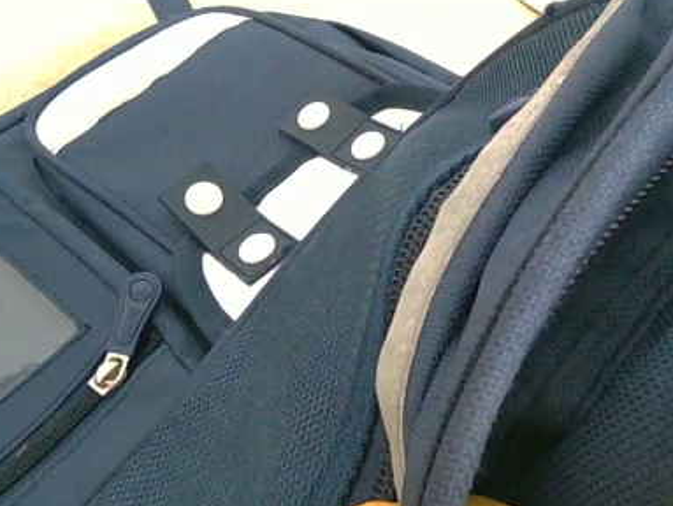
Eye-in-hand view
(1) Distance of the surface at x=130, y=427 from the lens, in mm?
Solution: ~253 millimetres.
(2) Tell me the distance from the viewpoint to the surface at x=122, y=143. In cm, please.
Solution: ~30.8 centimetres.
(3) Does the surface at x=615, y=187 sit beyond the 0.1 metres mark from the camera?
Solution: No.
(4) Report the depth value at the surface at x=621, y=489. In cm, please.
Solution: ~7.7 centimetres.
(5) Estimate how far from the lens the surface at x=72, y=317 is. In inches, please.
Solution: ~10.6 inches.
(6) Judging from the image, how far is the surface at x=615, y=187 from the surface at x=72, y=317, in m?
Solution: ~0.238 metres.
